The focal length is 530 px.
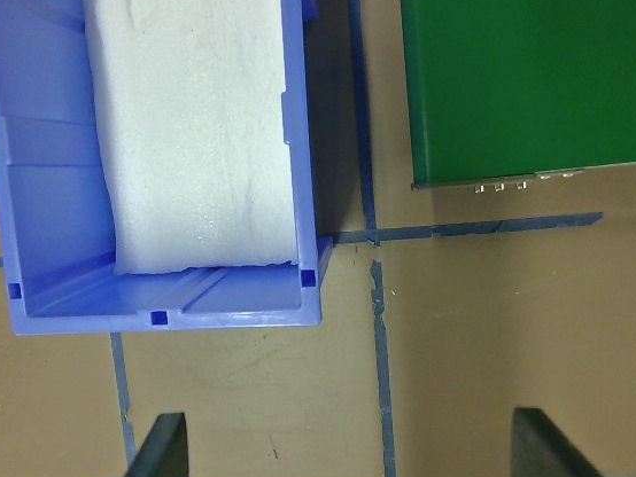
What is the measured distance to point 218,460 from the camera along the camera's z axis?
0.490 meters

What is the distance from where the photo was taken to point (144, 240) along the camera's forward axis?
16.98 inches

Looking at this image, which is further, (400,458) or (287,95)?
(400,458)

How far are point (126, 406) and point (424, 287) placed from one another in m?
0.293

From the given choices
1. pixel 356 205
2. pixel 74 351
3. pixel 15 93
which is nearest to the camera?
pixel 15 93

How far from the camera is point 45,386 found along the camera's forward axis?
49.6 centimetres

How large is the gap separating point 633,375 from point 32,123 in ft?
1.642

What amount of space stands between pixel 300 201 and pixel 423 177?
0.342 ft

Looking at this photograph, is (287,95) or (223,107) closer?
(287,95)

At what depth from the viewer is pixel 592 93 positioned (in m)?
0.354

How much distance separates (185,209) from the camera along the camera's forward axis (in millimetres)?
426

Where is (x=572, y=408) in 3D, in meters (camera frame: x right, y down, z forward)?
(0.214, 0.144, 0.455)

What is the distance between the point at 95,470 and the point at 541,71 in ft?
1.677

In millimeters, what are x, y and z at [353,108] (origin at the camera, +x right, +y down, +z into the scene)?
(29, -107, 436)

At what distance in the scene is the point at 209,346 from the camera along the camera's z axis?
18.73 inches

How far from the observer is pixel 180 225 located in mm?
428

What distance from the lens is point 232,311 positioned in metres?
0.327

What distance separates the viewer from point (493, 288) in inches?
17.59

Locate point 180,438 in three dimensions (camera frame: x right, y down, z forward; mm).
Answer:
(-36, 53, 140)

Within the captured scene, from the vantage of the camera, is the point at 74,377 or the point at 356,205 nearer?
the point at 356,205

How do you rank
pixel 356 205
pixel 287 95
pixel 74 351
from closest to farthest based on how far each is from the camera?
pixel 287 95, pixel 356 205, pixel 74 351

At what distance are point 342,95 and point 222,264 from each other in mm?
170

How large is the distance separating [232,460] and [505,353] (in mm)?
262
